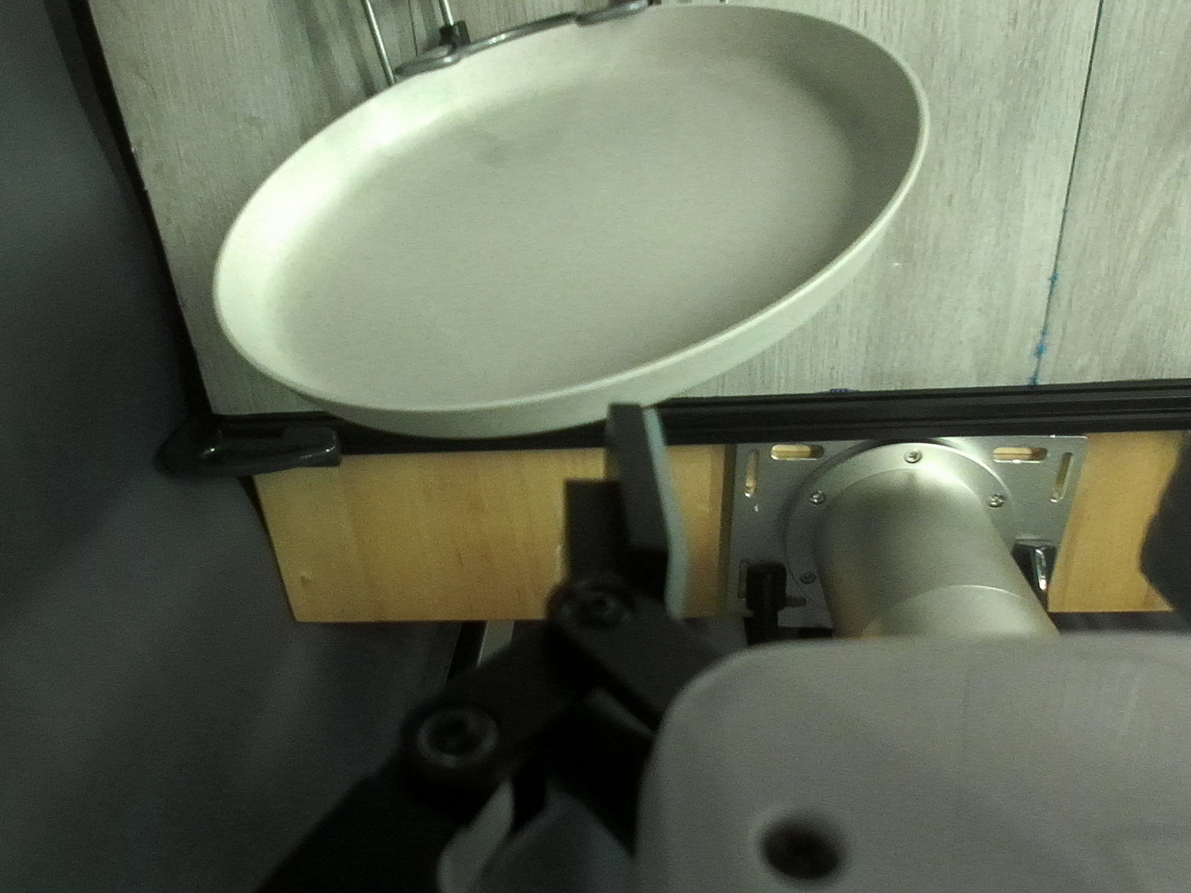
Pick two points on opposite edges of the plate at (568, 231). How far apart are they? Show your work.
Real size ≈ 23.6 cm
Opposite edges: (221, 327), (928, 114)
Size in the image = √((928 − 221)² + (327 − 114)²) = 738 px
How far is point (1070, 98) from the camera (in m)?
0.41
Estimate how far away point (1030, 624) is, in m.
0.37
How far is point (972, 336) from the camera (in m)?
0.47
